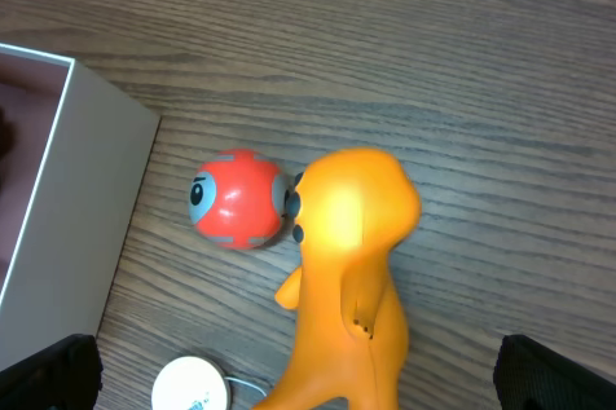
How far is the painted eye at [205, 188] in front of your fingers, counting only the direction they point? Still 13.9 cm.
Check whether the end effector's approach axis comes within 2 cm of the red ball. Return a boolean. False
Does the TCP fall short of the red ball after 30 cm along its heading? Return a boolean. False
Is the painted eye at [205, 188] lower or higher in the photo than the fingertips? The painted eye at [205, 188] is higher in the photo.
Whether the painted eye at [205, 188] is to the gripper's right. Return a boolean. False
